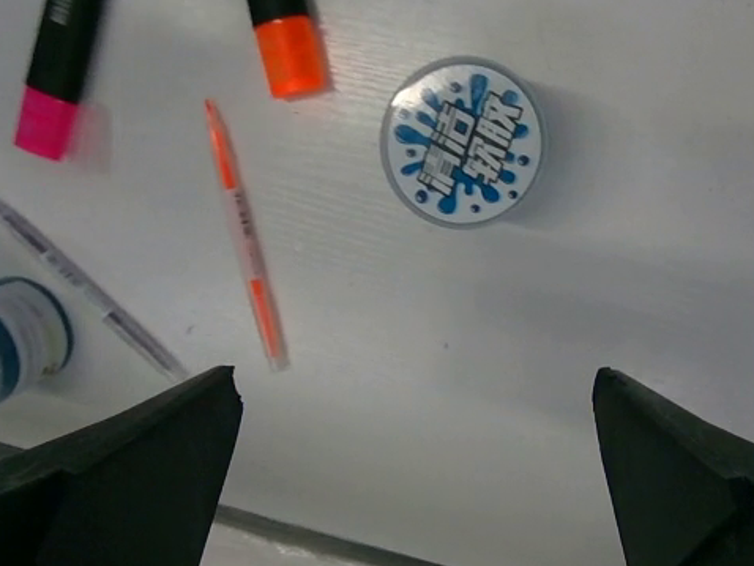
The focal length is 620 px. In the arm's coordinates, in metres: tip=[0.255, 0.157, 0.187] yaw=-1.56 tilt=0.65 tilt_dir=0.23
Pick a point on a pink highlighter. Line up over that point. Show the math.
Pink highlighter: pixel (74, 0)
Where the gripper would land: (485, 262)
Gap right in the picture: about -0.197 m
Gap up in the picture: about 0.126 m
Picture right, in the arm's axes = (cos(yaw), sin(yaw)) = (cos(-1.56), sin(-1.56)) = (0.011, -1.000)
Picture up, in the arm's axes = (-sin(yaw), cos(yaw)) = (1.000, 0.011)
Move = gap right * picture right + gap up * picture up = -0.197 * (0.011, -1.000) + 0.126 * (1.000, 0.011) = (0.124, 0.198) m
Target = tip + move = (0.255, 0.157) + (0.124, 0.198) = (0.379, 0.355) m
Length of the move = sqrt(0.124^2 + 0.198^2) = 0.234 m
Lined up before the move (within 0.02 m)? 0.234 >= 0.02, so no
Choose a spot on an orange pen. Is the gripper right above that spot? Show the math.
Orange pen: pixel (237, 205)
Where the gripper would land: (485, 262)
Gap right in the picture: about -0.130 m
Gap up in the picture: about 0.027 m
Picture right, in the arm's axes = (cos(yaw), sin(yaw)) = (cos(-1.56), sin(-1.56)) = (0.011, -1.000)
Picture up, in the arm's axes = (-sin(yaw), cos(yaw)) = (1.000, 0.011)
Move = gap right * picture right + gap up * picture up = -0.130 * (0.011, -1.000) + 0.027 * (1.000, 0.011) = (0.026, 0.130) m
Target = tip + move = (0.255, 0.157) + (0.026, 0.130) = (0.281, 0.287) m
Length of the move = sqrt(0.026^2 + 0.130^2) = 0.133 m
Lined up (within 0.02 m)? 0.133 >= 0.02, so no
